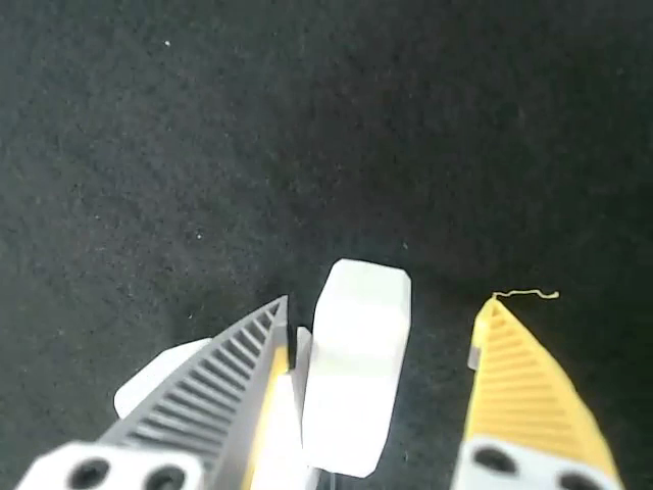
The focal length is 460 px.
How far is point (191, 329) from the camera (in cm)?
14.9
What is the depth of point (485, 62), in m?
0.12
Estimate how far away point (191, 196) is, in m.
0.14
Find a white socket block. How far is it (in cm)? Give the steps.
Position in the image: (361, 326)
Opposite edges: (311, 359), (398, 377)
Span in the image = √((398 − 311)² + (377 − 359)²) = 89 px
True span ≈ 2.0 cm
Distance from the camera = focal length × true span / span in the image = 460 × 2.0 / 89 = 10.3 cm
